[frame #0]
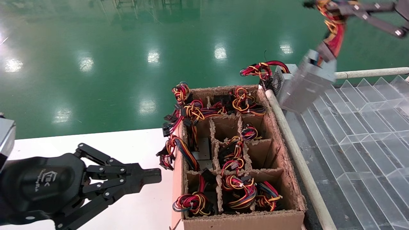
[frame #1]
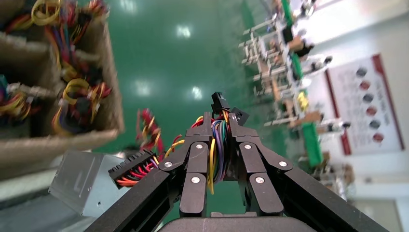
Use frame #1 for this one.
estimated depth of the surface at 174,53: 2.2 meters
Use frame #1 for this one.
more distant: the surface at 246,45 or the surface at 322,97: the surface at 322,97
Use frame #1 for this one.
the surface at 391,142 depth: 4.8 meters
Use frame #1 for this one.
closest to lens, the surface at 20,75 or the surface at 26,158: the surface at 26,158
